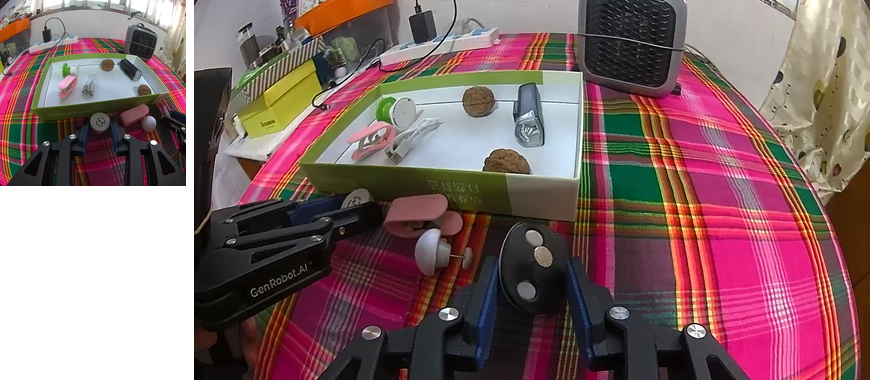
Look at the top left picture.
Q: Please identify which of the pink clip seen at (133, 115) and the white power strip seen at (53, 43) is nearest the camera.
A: The pink clip is closest.
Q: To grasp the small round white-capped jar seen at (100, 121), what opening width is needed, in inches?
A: Something like 1 in.
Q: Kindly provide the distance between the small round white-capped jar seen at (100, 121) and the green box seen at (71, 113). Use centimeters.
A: They're about 4 cm apart.
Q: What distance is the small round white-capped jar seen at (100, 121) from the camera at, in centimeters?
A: Close to 11 cm.
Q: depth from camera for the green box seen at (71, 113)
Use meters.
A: Roughly 0.11 m.
